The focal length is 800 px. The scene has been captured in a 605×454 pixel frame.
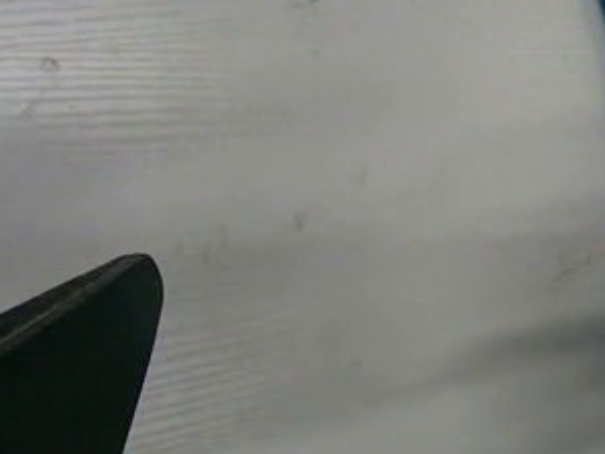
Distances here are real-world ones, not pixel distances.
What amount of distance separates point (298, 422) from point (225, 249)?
75mm

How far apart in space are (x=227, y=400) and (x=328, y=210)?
8.1 cm

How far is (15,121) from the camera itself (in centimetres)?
27.5

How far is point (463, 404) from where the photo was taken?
0.34 meters

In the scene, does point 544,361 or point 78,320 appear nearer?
point 78,320

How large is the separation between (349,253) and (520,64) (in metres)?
0.11

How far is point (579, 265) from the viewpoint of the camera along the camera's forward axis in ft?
1.17

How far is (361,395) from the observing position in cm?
32.6

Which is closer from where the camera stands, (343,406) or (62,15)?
(62,15)

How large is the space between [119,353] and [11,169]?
0.513 feet

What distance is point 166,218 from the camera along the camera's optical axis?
294mm

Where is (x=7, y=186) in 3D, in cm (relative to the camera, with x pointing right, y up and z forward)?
(-9.6, 1.4, 27.6)

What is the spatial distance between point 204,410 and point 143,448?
0.03m

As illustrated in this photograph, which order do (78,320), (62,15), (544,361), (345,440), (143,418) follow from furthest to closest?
(544,361)
(345,440)
(143,418)
(62,15)
(78,320)

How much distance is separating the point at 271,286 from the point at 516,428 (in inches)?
5.28

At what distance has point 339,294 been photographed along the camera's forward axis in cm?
31.9

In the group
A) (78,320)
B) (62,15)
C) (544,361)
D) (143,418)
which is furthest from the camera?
(544,361)

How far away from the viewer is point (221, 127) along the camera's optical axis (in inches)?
11.69

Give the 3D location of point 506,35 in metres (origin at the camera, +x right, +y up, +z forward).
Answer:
(0.087, 0.083, 0.332)

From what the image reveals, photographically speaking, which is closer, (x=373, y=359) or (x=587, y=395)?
(x=373, y=359)

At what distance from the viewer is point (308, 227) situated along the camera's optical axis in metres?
0.31

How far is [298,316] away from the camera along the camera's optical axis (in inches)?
12.36

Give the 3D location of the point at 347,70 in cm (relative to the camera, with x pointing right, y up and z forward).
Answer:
(1.8, 6.1, 31.0)
